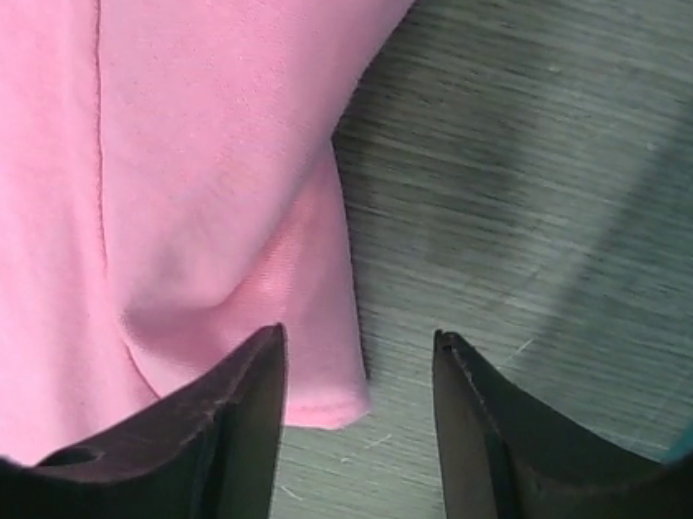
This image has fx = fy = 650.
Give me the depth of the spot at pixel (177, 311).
Depth: 157 mm.
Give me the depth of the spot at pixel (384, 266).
Depth: 172 mm.
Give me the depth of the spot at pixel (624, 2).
Depth: 137 mm.
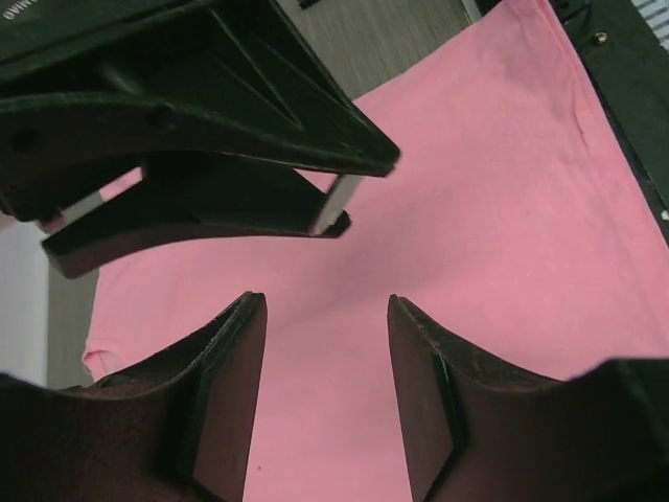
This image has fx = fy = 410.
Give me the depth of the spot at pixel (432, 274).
Depth: 345 mm.
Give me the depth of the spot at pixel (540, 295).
Depth: 301 mm.
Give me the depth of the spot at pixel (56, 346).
Depth: 607 mm.
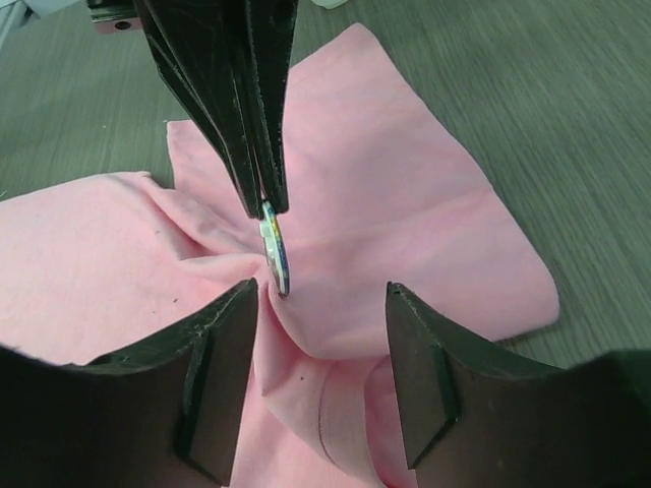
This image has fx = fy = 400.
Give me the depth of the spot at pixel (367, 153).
Depth: 265 mm.
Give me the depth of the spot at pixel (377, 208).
Depth: 243 mm.
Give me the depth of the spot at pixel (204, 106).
Depth: 134 mm.
